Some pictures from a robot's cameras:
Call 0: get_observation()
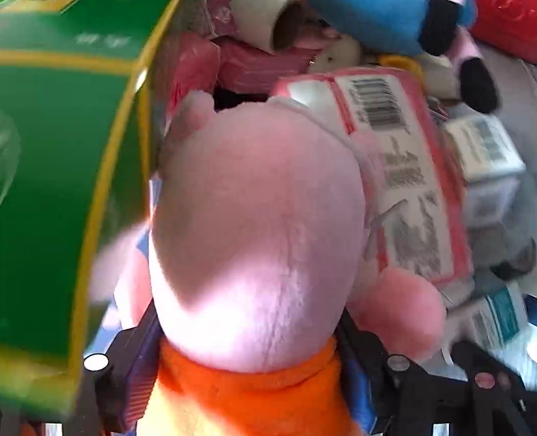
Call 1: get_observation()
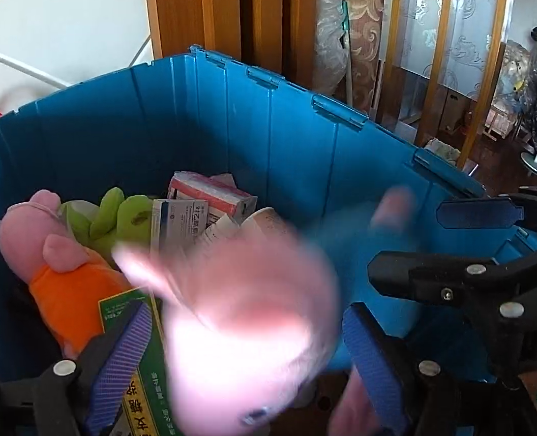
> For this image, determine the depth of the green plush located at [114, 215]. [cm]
Close to 33.5 cm.
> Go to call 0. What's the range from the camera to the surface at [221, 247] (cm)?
Looks like 7.6 cm.
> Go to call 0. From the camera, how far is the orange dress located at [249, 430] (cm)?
About 7.2 cm.
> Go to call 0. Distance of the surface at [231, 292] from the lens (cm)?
Estimated at 7.6 cm.
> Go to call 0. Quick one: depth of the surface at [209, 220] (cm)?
The depth is 7.8 cm.
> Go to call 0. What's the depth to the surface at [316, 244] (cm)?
Looks like 7.9 cm.
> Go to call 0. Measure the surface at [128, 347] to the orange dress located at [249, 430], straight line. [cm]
I'd say 4.2 cm.
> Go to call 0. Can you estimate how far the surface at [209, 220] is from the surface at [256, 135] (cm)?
About 2.6 cm, straight-line.
